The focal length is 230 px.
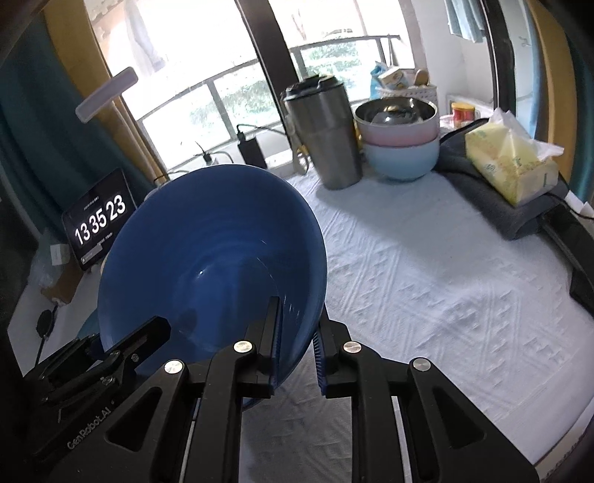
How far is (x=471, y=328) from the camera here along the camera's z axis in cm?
13.3

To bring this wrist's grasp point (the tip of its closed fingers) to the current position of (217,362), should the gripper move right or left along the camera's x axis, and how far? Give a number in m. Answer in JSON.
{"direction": "left", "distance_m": 0.027}

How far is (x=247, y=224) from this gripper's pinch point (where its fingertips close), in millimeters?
79

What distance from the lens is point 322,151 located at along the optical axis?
297 millimetres

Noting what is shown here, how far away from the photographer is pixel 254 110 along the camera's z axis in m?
1.702

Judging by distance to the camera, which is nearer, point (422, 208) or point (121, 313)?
point (121, 313)

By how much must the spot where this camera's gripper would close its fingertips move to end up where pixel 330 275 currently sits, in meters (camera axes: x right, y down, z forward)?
(0.036, -0.003, 0.100)

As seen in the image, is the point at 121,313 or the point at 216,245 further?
the point at 216,245

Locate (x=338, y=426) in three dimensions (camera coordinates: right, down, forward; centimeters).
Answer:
(3.2, 13.2, 12.3)

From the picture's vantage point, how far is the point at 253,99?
162.5 centimetres

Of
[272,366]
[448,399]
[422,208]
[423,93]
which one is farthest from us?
[423,93]

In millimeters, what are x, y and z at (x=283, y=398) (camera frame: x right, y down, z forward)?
(-8, 124, 152)

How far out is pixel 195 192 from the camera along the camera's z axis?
0.165 m

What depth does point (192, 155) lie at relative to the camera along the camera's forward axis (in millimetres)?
1874

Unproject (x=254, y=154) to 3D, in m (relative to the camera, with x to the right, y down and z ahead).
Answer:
(-0.072, -0.163, 0.400)

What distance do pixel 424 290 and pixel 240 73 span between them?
1.963m

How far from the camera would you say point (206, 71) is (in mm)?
1358

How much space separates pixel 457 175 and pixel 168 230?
346 mm

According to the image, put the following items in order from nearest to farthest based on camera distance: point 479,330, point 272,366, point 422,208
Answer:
1. point 272,366
2. point 479,330
3. point 422,208

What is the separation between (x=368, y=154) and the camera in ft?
0.942

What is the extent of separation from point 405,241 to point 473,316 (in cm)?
10.9

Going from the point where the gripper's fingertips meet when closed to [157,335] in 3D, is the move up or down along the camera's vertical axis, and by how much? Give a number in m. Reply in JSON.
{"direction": "down", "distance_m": 0.024}

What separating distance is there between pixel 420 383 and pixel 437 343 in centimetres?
11.6

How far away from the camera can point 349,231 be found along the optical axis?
26.5cm

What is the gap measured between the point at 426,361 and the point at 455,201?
0.822 ft

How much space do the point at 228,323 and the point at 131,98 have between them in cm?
220.9

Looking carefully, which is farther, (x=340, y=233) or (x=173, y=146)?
(x=173, y=146)
